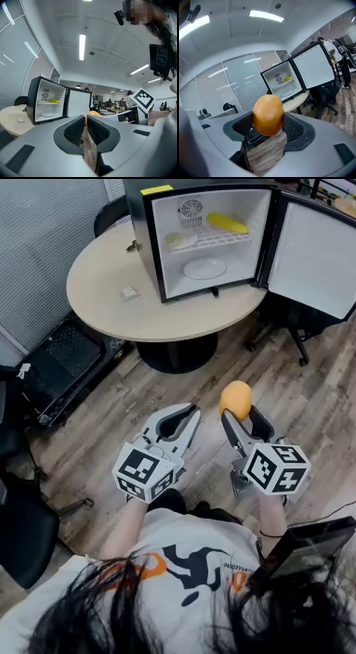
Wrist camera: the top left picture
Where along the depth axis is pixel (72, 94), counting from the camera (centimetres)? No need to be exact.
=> 73 centimetres.
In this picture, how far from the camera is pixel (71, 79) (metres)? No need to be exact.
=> 2.98 metres.
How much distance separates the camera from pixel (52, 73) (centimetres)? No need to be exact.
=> 227 centimetres.
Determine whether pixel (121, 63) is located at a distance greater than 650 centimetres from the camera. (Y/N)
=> N.
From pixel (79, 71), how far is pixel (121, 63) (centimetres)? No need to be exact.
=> 255 centimetres.
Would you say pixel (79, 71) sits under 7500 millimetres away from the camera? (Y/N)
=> Y.
